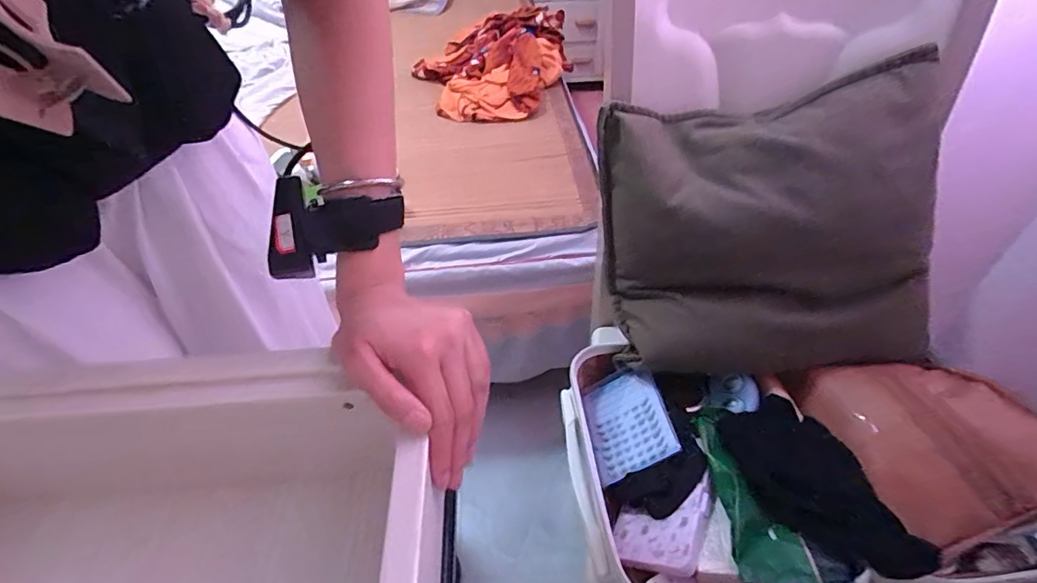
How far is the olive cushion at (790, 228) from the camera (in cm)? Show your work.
Opposite edges: (601, 209), (934, 209)
Actual size ~ 36.6 cm
Size in pixels = 934 - 601 = 333 px
Focal length ~ 490 px
Depth = focal length * actual size / size in pixels = 490 * 36.6 / 333 = 53.9 cm
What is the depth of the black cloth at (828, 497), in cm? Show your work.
Opposite edges: (764, 395), (920, 577)
Actual size ~ 24.1 cm
Size in pixels = sqrt((920 - 764)**2 + (577 - 395)**2) = 240 px
Depth = focal length * actual size / size in pixels = 490 * 24.1 / 240 = 49.2 cm
